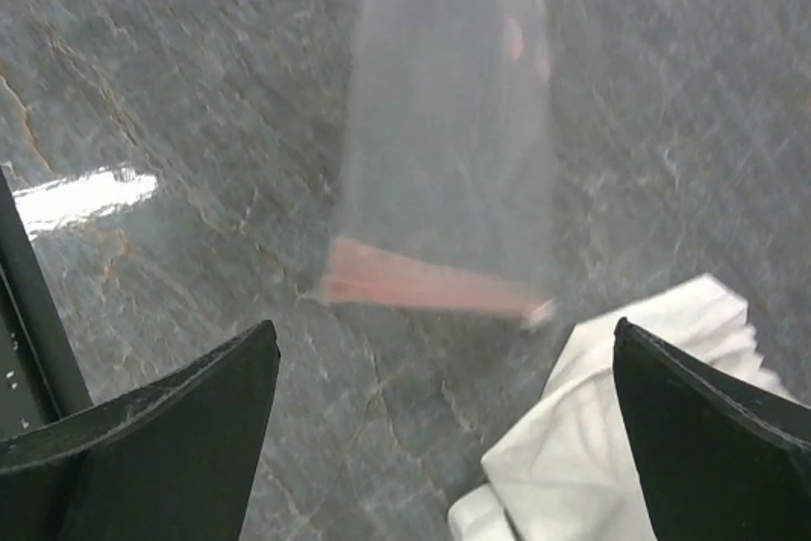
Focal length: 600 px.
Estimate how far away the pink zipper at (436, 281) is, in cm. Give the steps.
Actual span ≈ 13.7 cm
Opposite edges: (326, 269), (537, 293)
Apparent span = √((537 − 326)² + (293 − 269)²) = 212 px
Depth = focal length × actual span / apparent span = 600 × 13.7 / 212 = 38.8 cm
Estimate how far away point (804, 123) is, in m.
0.493
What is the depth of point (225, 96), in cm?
34.1
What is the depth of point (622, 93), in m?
0.434
